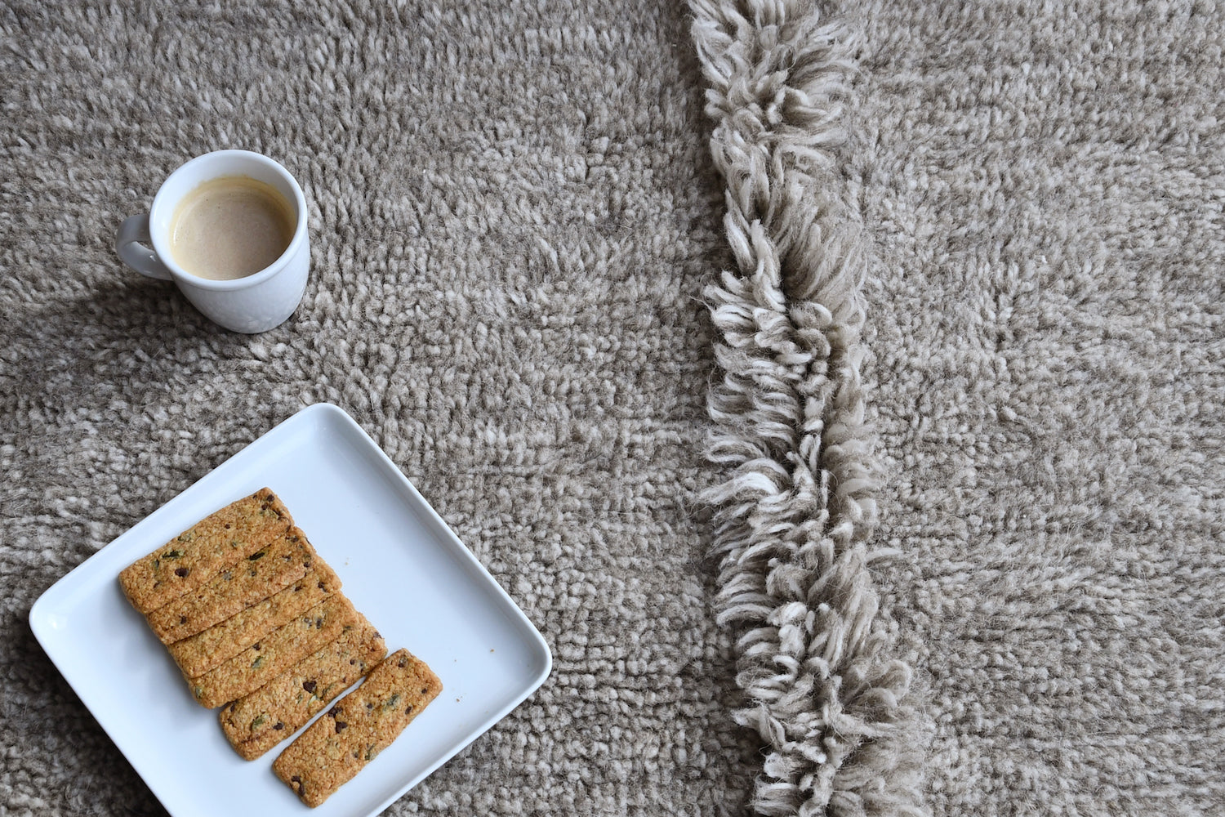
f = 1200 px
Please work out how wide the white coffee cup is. That'd be about 70 millimetres.
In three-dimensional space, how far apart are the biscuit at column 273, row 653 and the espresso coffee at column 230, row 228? It's about 190 millimetres.
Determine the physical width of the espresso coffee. Roughly 57 millimetres.
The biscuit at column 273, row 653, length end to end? Roughly 79 millimetres at its longest.
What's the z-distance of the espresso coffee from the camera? Estimated at 543 millimetres.
